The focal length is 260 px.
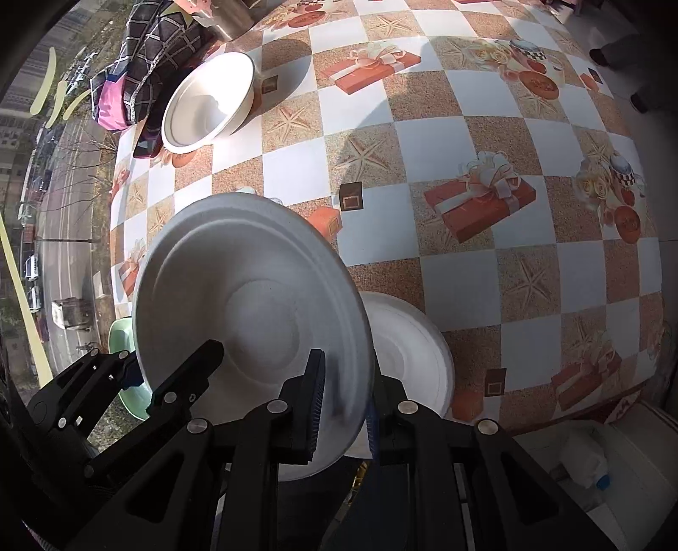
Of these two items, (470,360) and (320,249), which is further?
(470,360)

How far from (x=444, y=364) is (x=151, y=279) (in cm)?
17.6

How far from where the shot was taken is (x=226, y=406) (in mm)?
130

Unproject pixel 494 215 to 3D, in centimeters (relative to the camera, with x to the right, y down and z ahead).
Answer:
(12.4, -6.1, 18.1)

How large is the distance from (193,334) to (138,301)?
0.124 ft

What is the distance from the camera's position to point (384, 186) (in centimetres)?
20.0

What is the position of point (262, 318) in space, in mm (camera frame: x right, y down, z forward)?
(-41, 15, 132)

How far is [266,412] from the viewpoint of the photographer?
7.1cm

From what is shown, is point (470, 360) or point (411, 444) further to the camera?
point (470, 360)

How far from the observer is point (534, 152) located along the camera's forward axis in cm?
16.3

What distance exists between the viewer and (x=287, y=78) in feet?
0.689

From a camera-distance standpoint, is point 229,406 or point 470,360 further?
point 470,360

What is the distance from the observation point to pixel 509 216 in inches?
7.00

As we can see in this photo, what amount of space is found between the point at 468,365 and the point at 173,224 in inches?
8.86

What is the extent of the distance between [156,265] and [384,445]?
12.6cm

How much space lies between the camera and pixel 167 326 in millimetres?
121

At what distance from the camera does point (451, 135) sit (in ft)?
0.595
